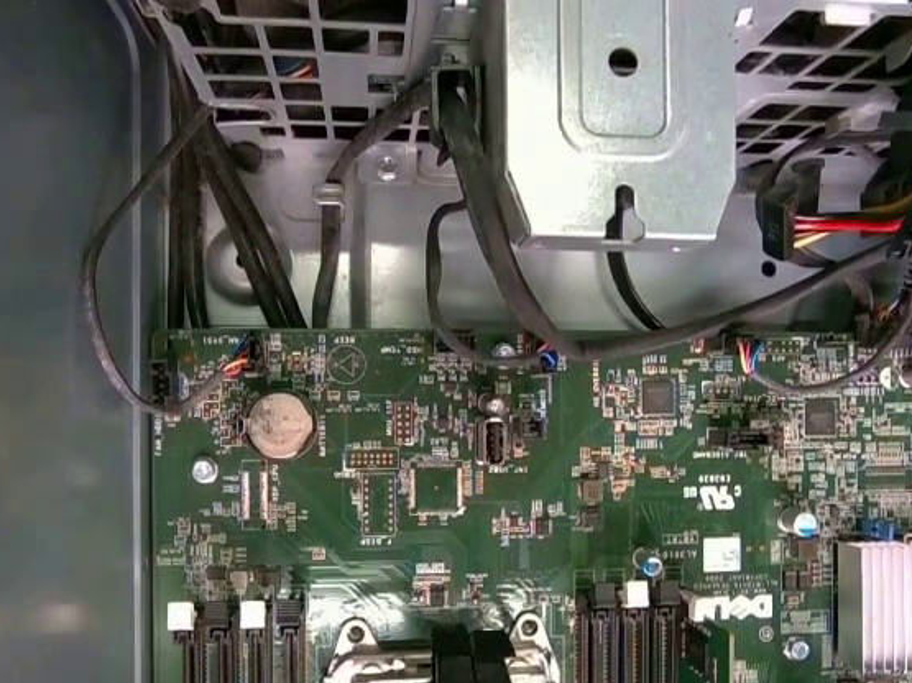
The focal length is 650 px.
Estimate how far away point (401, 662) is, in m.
0.200
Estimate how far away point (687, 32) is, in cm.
13.1
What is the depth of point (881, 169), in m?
0.170
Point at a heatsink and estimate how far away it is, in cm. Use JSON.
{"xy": [896, 600], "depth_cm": 20.9}
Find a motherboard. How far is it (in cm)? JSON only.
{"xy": [705, 545], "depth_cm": 21.6}
